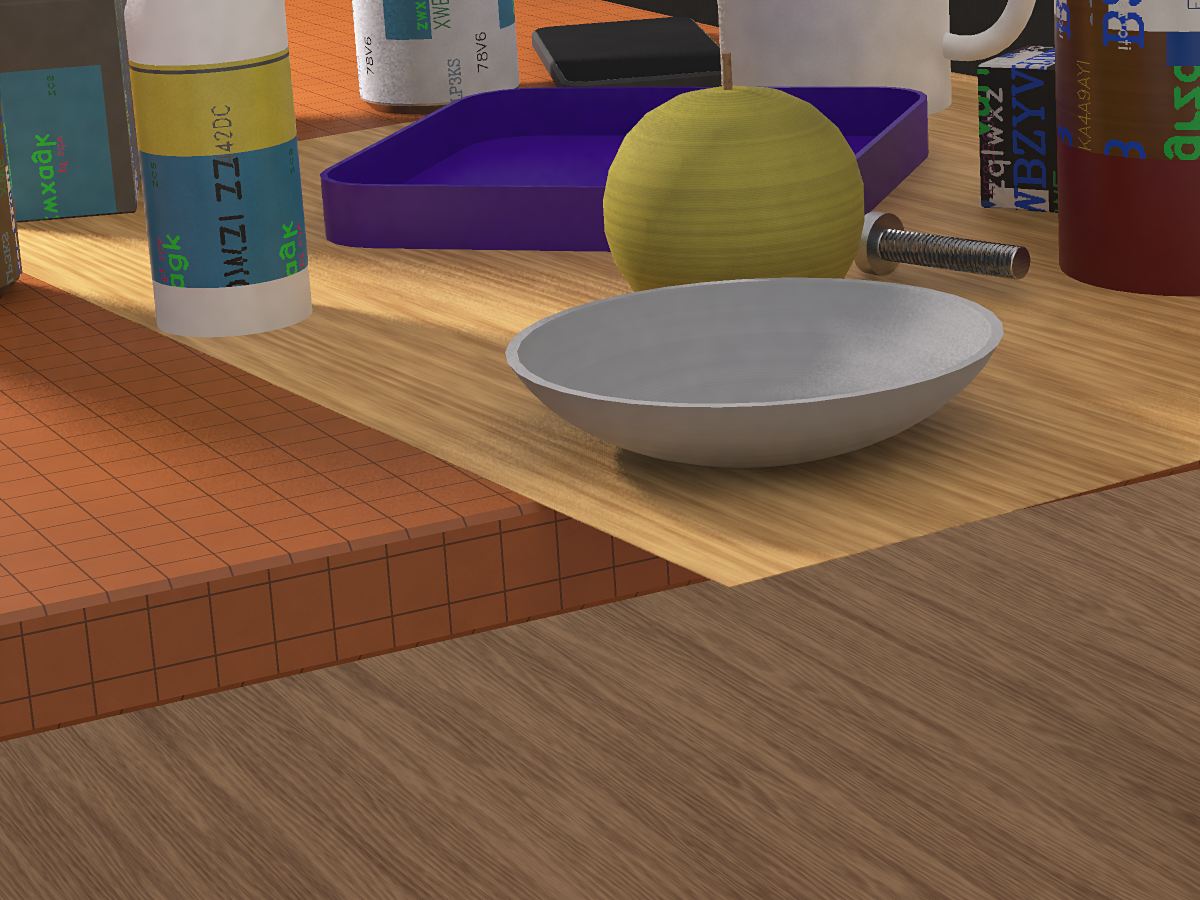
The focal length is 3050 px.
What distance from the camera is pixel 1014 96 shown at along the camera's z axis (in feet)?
3.24

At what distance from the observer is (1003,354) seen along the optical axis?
2.725ft

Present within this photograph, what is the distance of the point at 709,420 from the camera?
2.330 ft

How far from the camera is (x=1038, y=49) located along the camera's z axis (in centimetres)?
101.2

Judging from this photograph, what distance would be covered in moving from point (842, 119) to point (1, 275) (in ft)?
1.08

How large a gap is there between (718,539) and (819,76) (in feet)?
1.59

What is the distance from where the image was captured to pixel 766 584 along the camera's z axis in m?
3.31

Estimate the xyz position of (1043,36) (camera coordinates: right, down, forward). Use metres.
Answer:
(0.725, -0.676, 4.984)

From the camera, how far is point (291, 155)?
90.3cm

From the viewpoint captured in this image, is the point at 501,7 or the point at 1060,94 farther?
the point at 501,7

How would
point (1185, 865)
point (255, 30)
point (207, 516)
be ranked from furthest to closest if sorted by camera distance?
point (1185, 865) → point (255, 30) → point (207, 516)

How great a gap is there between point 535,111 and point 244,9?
0.29m

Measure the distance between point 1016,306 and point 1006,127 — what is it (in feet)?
0.43

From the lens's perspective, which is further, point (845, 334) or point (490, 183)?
point (490, 183)

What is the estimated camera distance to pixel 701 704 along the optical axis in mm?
2985

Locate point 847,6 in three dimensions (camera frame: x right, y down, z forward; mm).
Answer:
(93, -166, 1140)

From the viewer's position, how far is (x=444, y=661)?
10.314 ft
